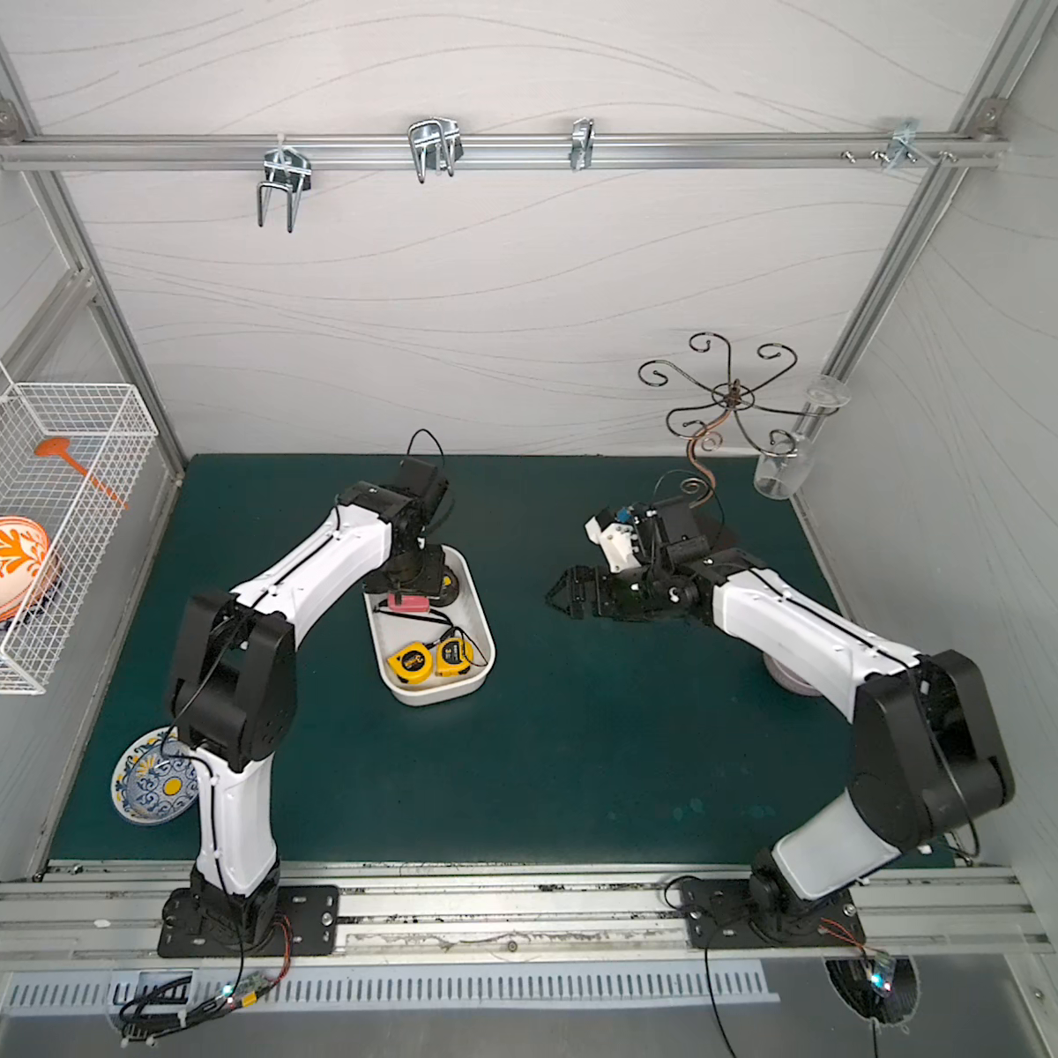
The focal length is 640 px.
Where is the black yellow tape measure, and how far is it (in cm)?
(454, 655), 94.1 cm
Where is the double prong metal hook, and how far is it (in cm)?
(288, 168), 79.7 cm
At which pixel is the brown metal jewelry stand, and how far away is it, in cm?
(700, 419), 82.7 cm
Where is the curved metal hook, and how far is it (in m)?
(435, 145), 0.786 m
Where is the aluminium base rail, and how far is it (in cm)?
(388, 907), 76.9 cm
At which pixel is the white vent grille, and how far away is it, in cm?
(573, 985), 71.4 cm
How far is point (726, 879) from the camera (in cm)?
77.2
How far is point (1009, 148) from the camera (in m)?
0.79
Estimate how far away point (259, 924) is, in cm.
65.8
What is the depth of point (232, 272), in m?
0.97
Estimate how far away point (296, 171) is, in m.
0.80
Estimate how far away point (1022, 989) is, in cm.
71.5
